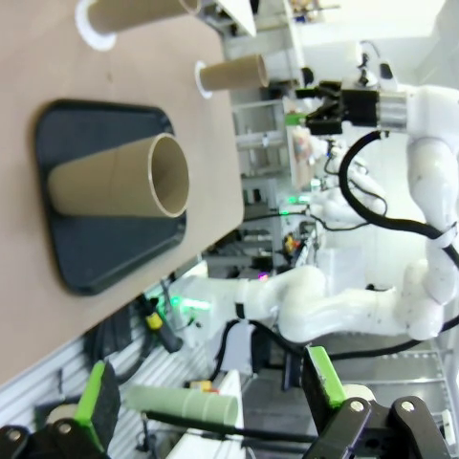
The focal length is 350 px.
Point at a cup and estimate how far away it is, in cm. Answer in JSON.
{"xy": [138, 179], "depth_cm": 32.3}
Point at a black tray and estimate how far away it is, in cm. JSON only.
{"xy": [98, 249], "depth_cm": 48.4}
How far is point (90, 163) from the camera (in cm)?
36.3
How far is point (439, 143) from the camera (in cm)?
45.2
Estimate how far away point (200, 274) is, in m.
1.070
